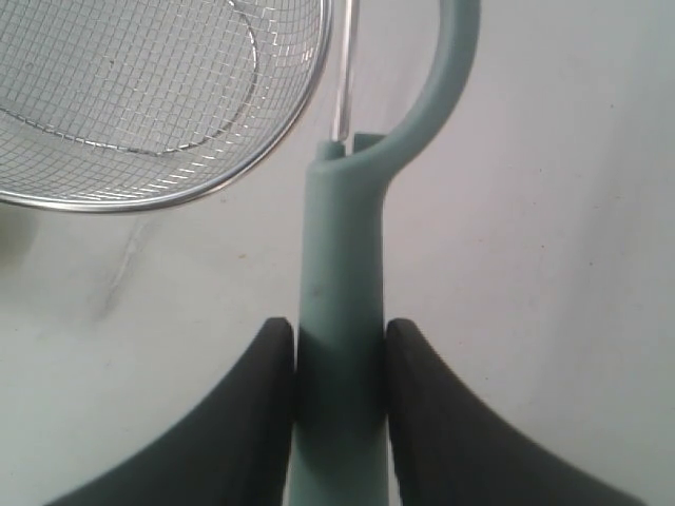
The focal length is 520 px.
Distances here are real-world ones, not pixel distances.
Input: The spot at (466, 423) and the spot at (240, 194): distance?
Output: I'd say 9.6 inches.
Input: Estimate the extra distance from the camera to the spot at (240, 194) compared with the spot at (466, 423).
Output: Depth difference is 8.9 inches.
Input: How far is it from the spot at (554, 237) over to the spot at (670, 218)?
Output: roughly 2.5 inches
